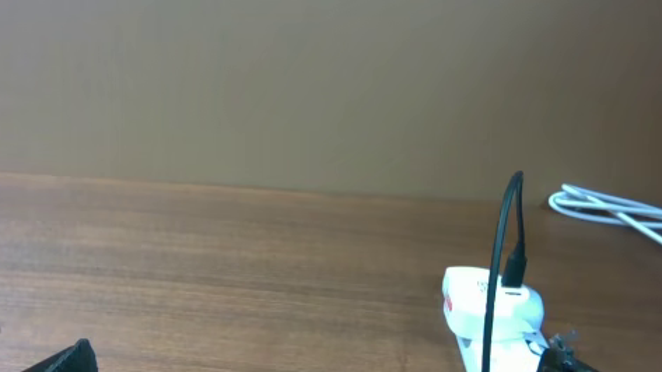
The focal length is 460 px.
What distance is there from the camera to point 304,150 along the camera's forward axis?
2.058ft

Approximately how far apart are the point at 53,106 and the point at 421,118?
0.49 meters

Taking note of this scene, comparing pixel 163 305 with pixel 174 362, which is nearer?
pixel 174 362

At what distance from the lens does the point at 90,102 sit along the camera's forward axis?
0.60m

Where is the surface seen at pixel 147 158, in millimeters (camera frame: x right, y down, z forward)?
(-258, -38, 632)

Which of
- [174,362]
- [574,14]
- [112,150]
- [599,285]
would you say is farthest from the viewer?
[112,150]

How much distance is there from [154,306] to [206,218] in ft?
0.56

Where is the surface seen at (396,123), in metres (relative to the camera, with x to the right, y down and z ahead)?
(0.087, -0.083, 0.613)

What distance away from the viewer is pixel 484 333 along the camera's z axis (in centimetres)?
32.4

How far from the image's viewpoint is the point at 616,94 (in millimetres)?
598

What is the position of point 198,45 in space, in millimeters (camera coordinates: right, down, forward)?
(-168, -177, 572)

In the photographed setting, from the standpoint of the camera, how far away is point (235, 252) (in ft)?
1.58

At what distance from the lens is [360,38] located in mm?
569

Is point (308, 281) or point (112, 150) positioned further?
point (112, 150)

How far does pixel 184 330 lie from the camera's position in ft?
1.20

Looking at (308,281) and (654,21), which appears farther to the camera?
(654,21)

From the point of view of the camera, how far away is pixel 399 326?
39.0cm

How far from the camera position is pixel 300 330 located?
376 millimetres

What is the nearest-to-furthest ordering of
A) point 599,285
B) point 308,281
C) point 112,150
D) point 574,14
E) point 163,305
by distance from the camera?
point 163,305, point 308,281, point 599,285, point 574,14, point 112,150

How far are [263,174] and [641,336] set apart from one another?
0.47 metres

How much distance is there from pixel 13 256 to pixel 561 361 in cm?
51.4

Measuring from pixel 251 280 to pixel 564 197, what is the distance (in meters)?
0.46

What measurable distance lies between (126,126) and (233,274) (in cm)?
30.1
